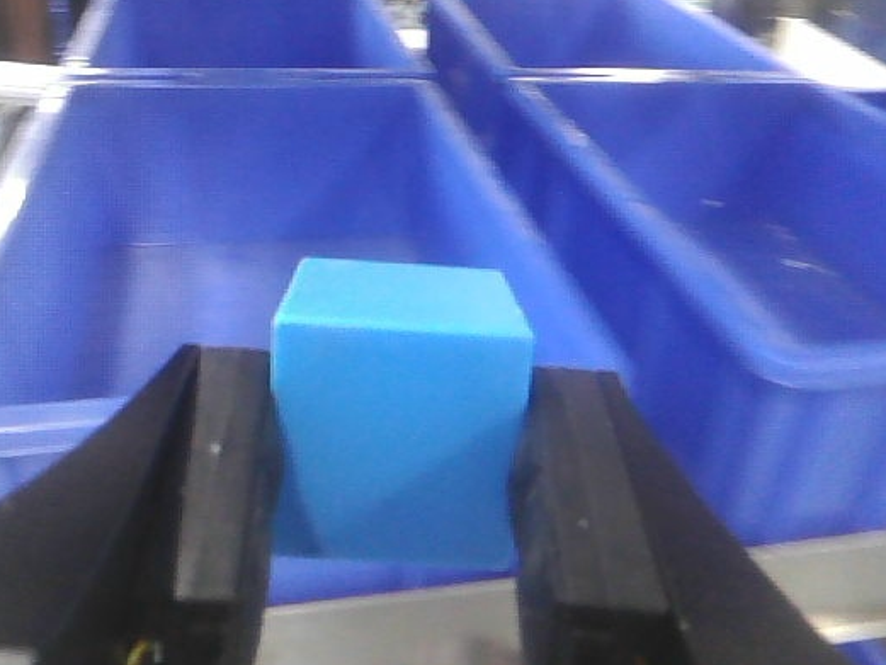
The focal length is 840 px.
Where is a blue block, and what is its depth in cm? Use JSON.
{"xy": [400, 397], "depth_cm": 11.2}
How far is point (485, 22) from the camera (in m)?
1.240
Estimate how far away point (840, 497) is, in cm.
50.9
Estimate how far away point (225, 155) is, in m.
0.792
